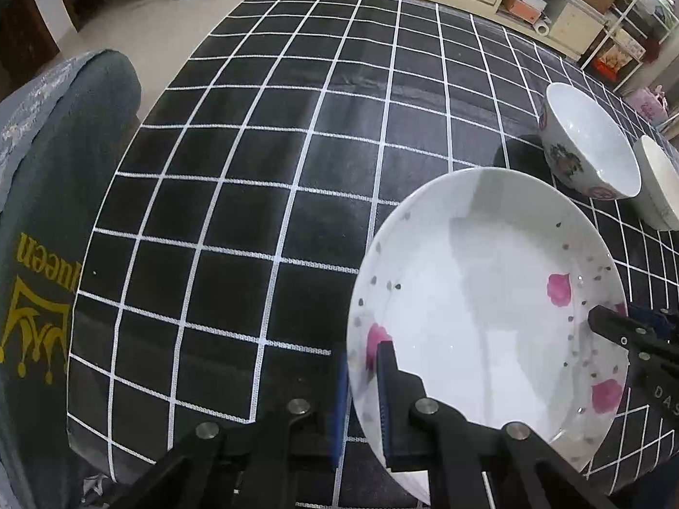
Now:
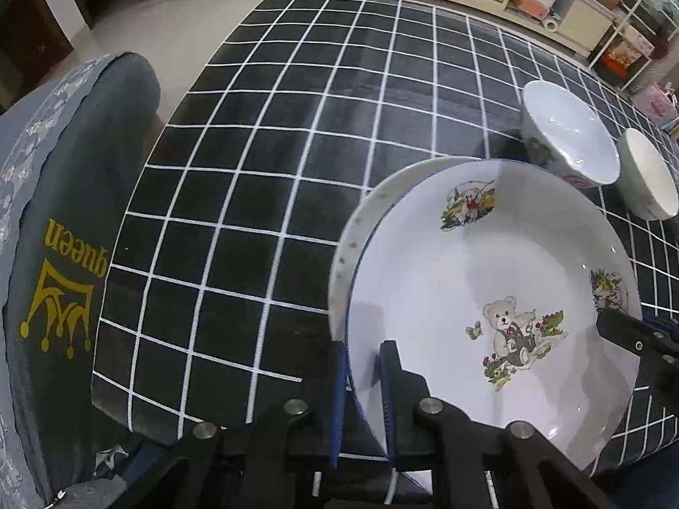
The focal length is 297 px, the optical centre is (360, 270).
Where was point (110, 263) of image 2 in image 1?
[78, 289]
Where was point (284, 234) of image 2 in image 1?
[279, 258]
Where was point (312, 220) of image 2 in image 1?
[313, 241]
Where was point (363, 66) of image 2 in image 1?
[365, 60]
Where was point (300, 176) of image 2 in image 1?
[296, 186]
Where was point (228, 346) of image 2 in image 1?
[215, 396]
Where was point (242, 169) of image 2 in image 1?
[226, 177]
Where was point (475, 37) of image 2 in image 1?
[481, 35]
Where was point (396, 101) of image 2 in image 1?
[405, 99]
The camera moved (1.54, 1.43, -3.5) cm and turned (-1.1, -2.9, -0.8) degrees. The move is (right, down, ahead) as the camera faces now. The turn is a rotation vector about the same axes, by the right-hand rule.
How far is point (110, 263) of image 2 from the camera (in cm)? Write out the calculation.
Match in image 1: (78, 289)
Lens distortion: too large to triangulate
Depth by eye ≈ 18.4 cm
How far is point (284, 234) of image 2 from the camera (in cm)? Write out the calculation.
Match in image 1: (279, 258)
Lens distortion: small
Corrected for the turn = (279, 258) rotated by (1.1, 2.9, 0.8) degrees = (295, 251)
Disparity in y = 251 − 234 = 17 px
Pixels from centre = 251 − 270 = -19 px
Depth = (focal length × move down − pixels from centre × move ahead) ÷ disparity = (297 × 1.43 − (-19) × (-3.5)) ÷ 17 = (424.71 − 66.5) ÷ 17 = 358.21 ÷ 17 = 21.1 cm
